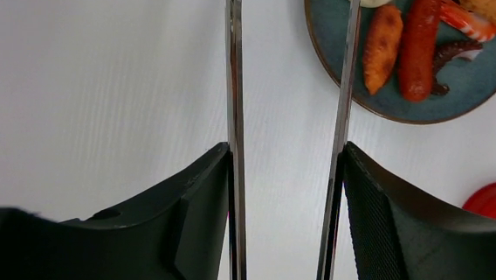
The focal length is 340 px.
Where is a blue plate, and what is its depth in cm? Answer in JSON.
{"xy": [475, 80], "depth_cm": 30.9}
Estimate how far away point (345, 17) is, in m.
0.29
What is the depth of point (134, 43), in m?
0.28
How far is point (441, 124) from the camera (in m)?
0.33
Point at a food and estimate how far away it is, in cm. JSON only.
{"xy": [386, 27], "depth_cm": 27.9}
